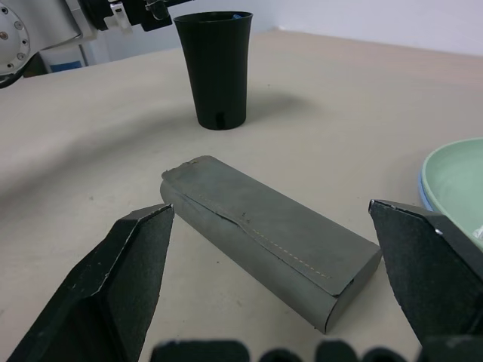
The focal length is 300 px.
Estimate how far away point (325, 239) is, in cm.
16.1
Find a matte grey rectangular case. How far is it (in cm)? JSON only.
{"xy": [268, 236], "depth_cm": 16.6}
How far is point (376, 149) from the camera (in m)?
0.288
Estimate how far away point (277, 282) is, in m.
0.161
